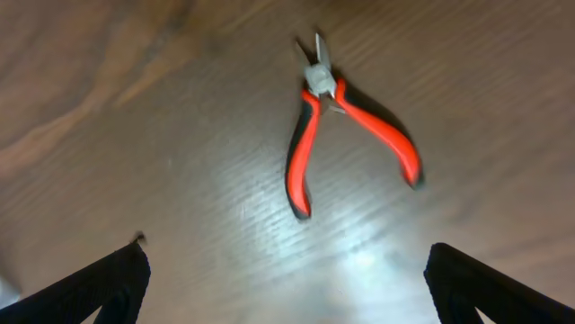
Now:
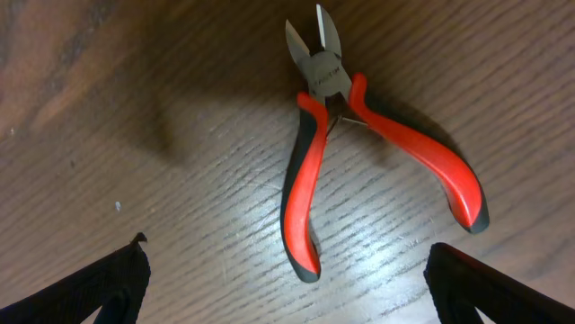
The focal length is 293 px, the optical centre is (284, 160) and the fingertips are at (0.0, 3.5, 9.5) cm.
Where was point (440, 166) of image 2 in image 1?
[394, 143]
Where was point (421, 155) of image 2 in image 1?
[381, 134]
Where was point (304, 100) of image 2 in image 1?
[305, 94]
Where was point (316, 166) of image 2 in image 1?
[311, 140]
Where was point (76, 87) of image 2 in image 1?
[148, 78]
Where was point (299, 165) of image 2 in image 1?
[299, 139]
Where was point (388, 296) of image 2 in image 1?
[357, 235]
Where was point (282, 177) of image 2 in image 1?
[287, 147]
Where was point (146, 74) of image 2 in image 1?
[199, 72]
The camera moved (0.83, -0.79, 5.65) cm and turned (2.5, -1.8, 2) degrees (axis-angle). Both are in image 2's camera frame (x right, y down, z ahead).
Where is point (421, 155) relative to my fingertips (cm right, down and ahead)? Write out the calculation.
Match in image 1: (381, 134)
Lens distortion: small
Without the rotation = (381, 134) rotated by (-2.5, 1.8, -2) degrees = (390, 143)
Parallax in x = 390 - 421 = -31 px
Pixels from centre = 390 - 284 = 106 px
Depth = (focal length · move right - pixels from centre · move ahead) / parallax = (293 · 0.83 - 106 · 5.65) / (-31) = (243.19 - 598.9) / (-31) = -355.71 / (-31) = 11.5 cm
Right of the camera = (x - centre x) · depth / focal length = (421 - 284) · 11.5 / 293 = 5.4 cm
Down from the camera = (y - centre y) · depth / focal length = (155 - 160) · 11.5 / 293 = -0.2 cm
From the fingertips = (right, down, depth) - fingertips = (5.4, -0.2, 11.5) - (0.0, 3.5, 9.5) = (5.4, -3.7, 2.0) cm
Between the fingers? no
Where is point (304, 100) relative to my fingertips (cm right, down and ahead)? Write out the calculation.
Match in image 1: (305, 94)
Lens distortion: small
Without the rotation = (305, 94) rotated by (-2.5, 1.8, -2) degrees = (312, 106)
Parallax in x = 312 - 304 = 8 px, too small to triangulate
Depth by eye ≈ 10.5 cm
Right of the camera = (x - centre x) · depth / focal length = (304 - 284) · 10.5 / 293 = 0.7 cm
Down from the camera = (y - centre y) · depth / focal length = (100 - 160) · 10.5 / 293 = -2.2 cm
From the fingertips = (right, down, depth) - fingertips = (0.7, -2.2, 10.5) - (0.0, 3.5, 9.5) = (0.7, -5.7, 1.0) cm
Between the fingers? no
